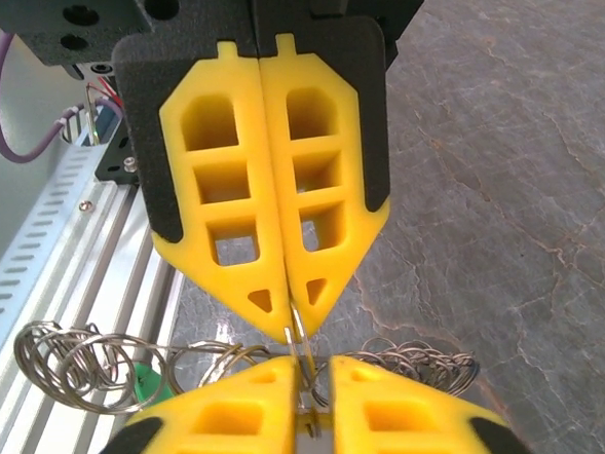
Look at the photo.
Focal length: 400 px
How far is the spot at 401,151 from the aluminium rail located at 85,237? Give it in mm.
Somewhere around 257 mm.
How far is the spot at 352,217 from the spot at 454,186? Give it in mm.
Somewhere around 227 mm.
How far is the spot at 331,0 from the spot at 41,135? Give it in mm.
Somewhere around 436 mm.
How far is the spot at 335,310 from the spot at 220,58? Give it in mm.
Somewhere around 189 mm.
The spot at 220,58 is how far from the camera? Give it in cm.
Depth: 7.7 cm.
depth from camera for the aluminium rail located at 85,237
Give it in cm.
It's 31.1 cm away.
